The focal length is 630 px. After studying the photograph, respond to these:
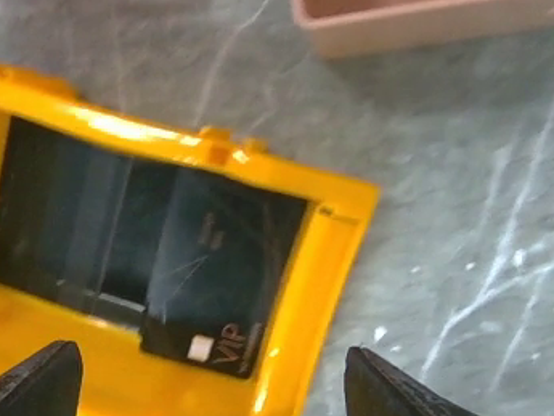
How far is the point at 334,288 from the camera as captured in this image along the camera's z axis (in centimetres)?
25.4

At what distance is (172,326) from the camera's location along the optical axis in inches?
11.16

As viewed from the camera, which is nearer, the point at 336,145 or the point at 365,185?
the point at 365,185

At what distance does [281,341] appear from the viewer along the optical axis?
0.812 feet

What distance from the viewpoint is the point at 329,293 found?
253 mm

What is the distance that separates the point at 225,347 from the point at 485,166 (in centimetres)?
13.7

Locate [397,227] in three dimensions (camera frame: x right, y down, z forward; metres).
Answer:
(0.052, 0.009, 0.282)

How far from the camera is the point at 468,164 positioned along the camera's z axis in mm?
276

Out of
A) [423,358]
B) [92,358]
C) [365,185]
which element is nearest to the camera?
[365,185]

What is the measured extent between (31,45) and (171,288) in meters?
0.130

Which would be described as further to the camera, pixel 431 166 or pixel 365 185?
pixel 431 166

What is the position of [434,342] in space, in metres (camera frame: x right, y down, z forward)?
(0.071, 0.061, 0.286)

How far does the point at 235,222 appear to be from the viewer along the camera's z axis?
0.908 feet

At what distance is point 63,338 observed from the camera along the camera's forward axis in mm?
277

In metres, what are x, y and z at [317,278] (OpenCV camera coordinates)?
(0.015, 0.028, 0.247)

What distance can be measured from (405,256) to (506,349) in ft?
0.200

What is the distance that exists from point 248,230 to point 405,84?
0.090 metres

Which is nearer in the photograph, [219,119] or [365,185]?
[365,185]

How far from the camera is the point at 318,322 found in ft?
0.834

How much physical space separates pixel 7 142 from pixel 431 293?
20.6 cm

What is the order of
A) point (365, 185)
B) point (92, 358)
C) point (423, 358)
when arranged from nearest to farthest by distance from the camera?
point (365, 185) → point (92, 358) → point (423, 358)

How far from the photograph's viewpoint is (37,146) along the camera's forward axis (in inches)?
11.34

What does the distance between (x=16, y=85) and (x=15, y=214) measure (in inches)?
3.80
